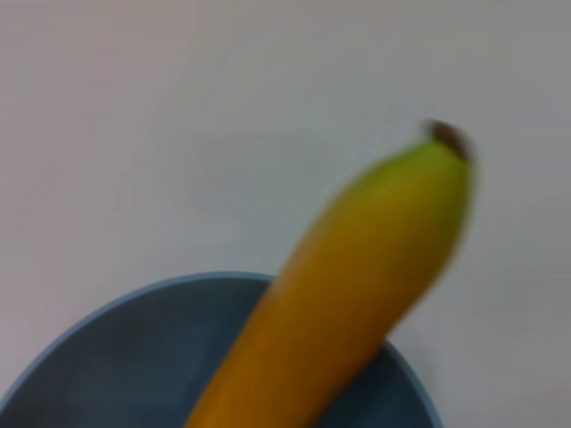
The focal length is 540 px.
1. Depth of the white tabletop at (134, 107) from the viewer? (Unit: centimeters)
37.1
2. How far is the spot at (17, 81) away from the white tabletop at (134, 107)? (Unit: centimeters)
9.8
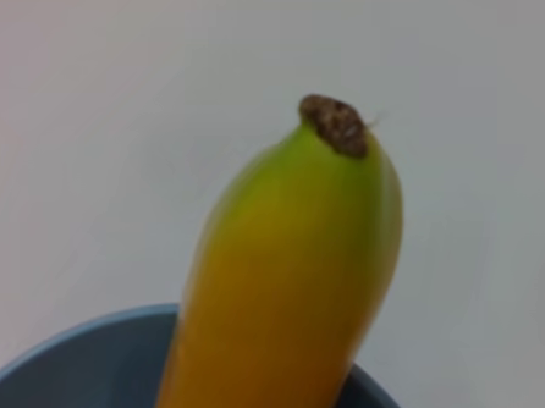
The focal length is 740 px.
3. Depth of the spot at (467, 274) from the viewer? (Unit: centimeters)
30.4
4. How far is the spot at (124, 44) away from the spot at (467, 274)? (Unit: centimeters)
24.7
